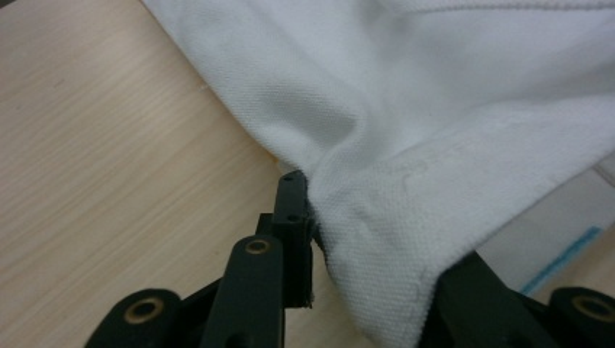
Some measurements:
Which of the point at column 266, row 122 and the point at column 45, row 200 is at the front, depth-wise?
the point at column 266, row 122

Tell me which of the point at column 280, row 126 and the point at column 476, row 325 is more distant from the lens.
the point at column 280, row 126

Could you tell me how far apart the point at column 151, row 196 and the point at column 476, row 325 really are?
6.6 inches

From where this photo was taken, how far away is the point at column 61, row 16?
11.3 inches

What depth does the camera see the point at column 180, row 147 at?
7.3 inches

